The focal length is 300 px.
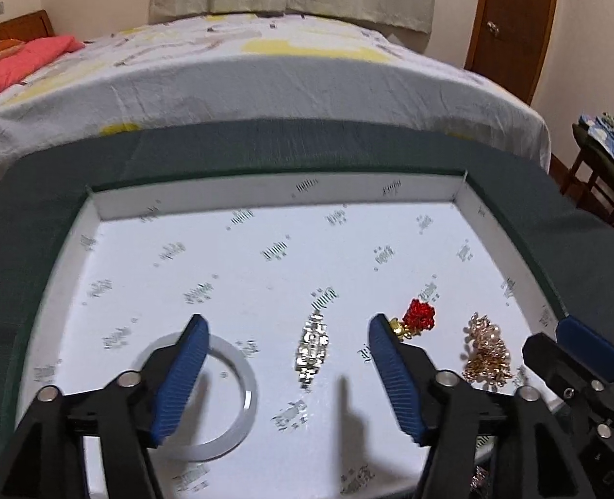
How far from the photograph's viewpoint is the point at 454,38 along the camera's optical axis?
1.479 meters

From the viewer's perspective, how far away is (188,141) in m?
0.341

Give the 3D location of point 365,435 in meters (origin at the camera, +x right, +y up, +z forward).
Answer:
(0.030, -0.093, 0.127)

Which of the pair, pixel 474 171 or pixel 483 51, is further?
pixel 483 51

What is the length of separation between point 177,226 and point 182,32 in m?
0.962

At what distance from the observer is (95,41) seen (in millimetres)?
1076

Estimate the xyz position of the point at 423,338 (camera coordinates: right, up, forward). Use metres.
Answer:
(0.071, -0.054, 0.167)

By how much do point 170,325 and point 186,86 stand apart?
0.371m

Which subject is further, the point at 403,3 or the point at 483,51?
the point at 483,51

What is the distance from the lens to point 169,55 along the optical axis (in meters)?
0.434

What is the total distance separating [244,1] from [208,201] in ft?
5.505

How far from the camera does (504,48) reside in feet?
4.851

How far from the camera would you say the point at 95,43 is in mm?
957

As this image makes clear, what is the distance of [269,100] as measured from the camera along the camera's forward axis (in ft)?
1.307

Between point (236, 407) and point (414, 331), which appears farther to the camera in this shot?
point (414, 331)

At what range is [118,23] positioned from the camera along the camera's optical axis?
1167mm

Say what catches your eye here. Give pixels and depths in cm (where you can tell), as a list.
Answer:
- rhinestone bar brooch [314, 349]: 15.8 cm
- gold fitting [397, 328]
- pale bangle [241, 398]
- shallow white tray [391, 184]: 24.2 cm
- gold-and-pearl cluster brooch [486, 354]: 15.3 cm

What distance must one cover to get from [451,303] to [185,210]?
20.9 cm
